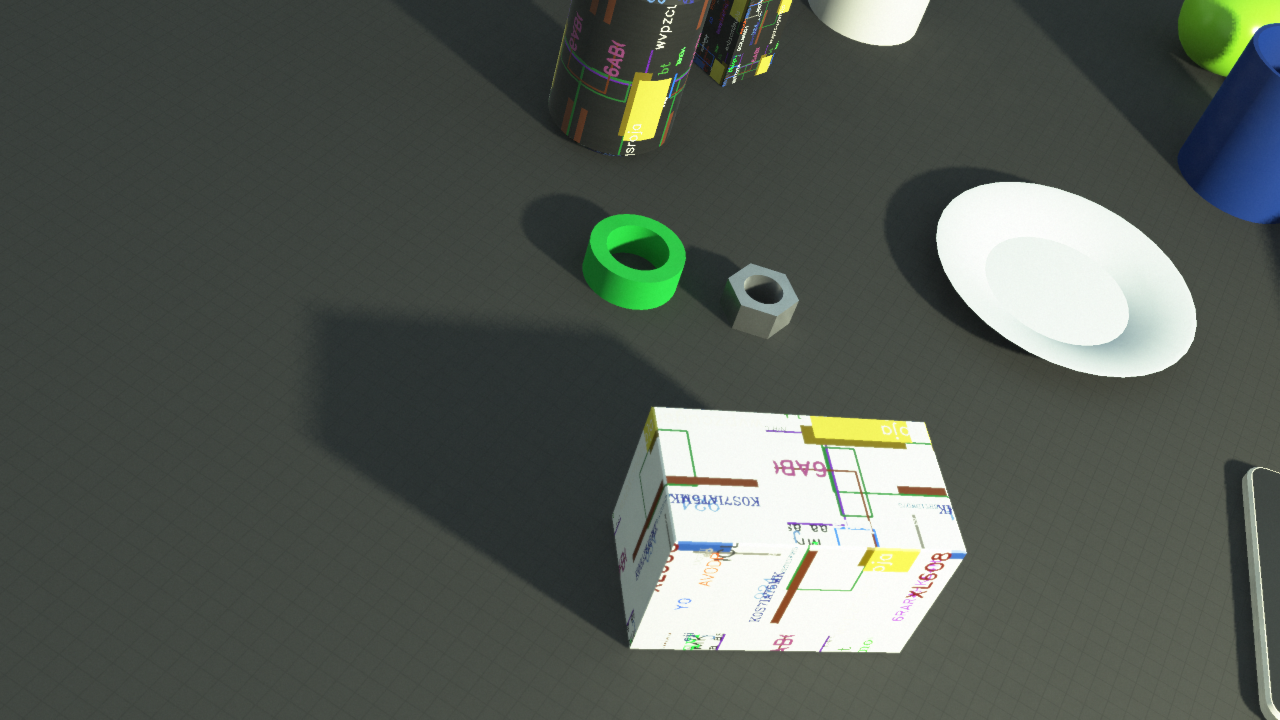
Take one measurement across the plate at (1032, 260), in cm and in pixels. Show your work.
Actual span ~ 14.8 cm
Edges: (943, 211), (1188, 347)
Span in the image = sqrt((1188 - 943)**2 + (347 - 211)**2) = 280 px
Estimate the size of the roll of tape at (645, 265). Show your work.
Actual span ~ 4.7 cm
Edges: (588, 246), (679, 277)
Span in the image = sqrt((679 - 588)**2 + (277 - 246)**2) = 96 px
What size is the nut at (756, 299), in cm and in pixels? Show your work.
Actual span ~ 3.6 cm
Edges: (724, 289), (793, 312)
Span in the image = sqrt((793 - 724)**2 + (312 - 289)**2) = 73 px
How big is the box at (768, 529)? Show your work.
Actual span ~ 14.2 cm
Edges: (614, 527), (959, 533)
Span in the image = sqrt((959 - 614)**2 + (533 - 527)**2) = 345 px
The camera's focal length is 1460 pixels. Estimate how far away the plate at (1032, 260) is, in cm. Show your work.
Depth = focal length * actual span / span in the image = 1460 * 14.8 / 280 = 77.2 cm
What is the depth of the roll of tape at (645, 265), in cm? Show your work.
Depth = focal length * actual span / span in the image = 1460 * 4.7 / 96 = 71.5 cm
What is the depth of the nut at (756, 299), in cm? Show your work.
Depth = focal length * actual span / span in the image = 1460 * 3.6 / 73 = 72.0 cm
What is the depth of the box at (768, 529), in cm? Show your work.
Depth = focal length * actual span / span in the image = 1460 * 14.2 / 345 = 60.1 cm
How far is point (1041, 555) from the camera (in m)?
0.673
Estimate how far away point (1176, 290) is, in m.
0.808
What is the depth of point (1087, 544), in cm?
68.5
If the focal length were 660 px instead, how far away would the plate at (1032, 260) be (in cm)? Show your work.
Depth = focal length * actual span / span in the image = 660 * 14.8 / 280 = 34.9 cm
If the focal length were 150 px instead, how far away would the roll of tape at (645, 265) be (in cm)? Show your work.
Depth = focal length * actual span / span in the image = 150 * 4.7 / 96 = 7.3 cm
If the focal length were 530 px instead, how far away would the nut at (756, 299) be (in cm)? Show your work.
Depth = focal length * actual span / span in the image = 530 * 3.6 / 73 = 26.1 cm
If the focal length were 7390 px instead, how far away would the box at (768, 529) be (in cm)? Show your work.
Depth = focal length * actual span / span in the image = 7390 * 14.2 / 345 = 304.2 cm
